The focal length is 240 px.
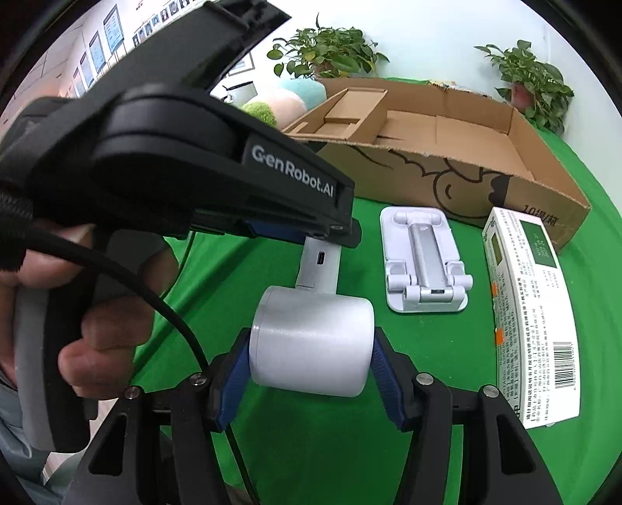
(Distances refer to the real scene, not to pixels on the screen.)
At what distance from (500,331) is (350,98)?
408 mm

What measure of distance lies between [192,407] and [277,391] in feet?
0.32

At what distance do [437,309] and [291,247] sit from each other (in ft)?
0.45

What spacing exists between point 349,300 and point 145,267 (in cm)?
9.7

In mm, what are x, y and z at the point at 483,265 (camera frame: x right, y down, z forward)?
(156, -4, 178)

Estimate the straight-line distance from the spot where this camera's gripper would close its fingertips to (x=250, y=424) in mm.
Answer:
80

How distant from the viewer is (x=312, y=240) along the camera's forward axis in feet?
0.49

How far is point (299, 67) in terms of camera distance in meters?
0.71

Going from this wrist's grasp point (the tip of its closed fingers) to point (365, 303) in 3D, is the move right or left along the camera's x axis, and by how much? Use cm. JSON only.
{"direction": "right", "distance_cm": 2.7}

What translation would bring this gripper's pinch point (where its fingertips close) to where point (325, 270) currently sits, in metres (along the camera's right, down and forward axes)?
(0.007, -0.036, 0.010)

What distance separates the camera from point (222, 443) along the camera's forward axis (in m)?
0.13

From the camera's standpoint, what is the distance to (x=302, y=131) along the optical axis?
0.854 feet

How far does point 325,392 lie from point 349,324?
38 mm

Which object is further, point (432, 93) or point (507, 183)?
point (432, 93)

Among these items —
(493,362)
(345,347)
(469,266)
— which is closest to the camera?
(345,347)

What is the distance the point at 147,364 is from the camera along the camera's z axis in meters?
0.17

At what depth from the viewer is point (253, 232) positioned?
0.441 feet

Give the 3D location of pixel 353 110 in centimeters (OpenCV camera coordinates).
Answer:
(6.5, -24.8, 30.9)

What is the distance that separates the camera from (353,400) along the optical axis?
13.6 cm

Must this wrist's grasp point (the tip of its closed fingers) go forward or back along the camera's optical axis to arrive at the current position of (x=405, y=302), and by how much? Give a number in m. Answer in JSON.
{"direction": "forward", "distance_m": 0.027}

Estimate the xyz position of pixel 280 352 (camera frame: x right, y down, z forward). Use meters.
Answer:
(-0.015, 0.038, 0.105)

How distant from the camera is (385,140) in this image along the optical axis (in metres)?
0.33

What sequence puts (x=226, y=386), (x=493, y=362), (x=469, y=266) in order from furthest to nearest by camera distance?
1. (x=469, y=266)
2. (x=493, y=362)
3. (x=226, y=386)

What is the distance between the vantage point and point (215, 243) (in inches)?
9.56

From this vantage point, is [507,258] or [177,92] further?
[507,258]

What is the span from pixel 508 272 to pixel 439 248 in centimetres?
6.3

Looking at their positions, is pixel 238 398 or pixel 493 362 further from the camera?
pixel 493 362
